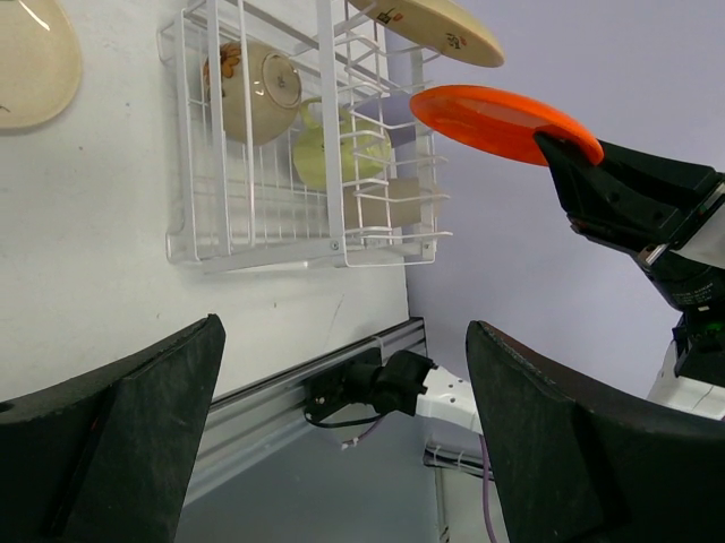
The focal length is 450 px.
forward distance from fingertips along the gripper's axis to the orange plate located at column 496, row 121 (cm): 22.6
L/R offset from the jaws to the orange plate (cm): right by 10.7
